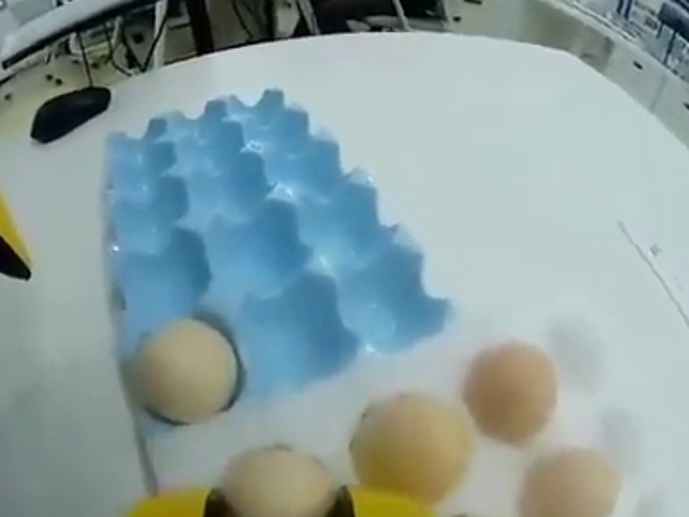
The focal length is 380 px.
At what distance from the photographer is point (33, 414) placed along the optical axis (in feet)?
0.448

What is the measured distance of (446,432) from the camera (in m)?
0.117

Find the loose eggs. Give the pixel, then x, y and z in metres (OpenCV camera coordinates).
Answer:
(416, 444), at (0.026, 0.061, 0.115)

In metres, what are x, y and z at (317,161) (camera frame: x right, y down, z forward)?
(-0.016, -0.062, 0.236)

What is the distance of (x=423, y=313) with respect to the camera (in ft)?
0.562

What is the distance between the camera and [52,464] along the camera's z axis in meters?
0.123

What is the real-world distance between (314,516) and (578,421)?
129 mm

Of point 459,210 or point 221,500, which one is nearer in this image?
point 221,500

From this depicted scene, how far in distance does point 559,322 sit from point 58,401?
0.875ft

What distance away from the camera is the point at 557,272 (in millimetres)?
237

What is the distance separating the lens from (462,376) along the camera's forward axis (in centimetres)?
14.6

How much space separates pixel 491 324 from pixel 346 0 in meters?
1.877

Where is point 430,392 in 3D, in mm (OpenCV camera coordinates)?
(36, 52, 141)

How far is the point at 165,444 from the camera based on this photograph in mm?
115

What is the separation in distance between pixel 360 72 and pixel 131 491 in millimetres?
447

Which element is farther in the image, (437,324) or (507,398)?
(437,324)

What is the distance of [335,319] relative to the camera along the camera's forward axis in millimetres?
164

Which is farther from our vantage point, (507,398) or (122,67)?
(122,67)
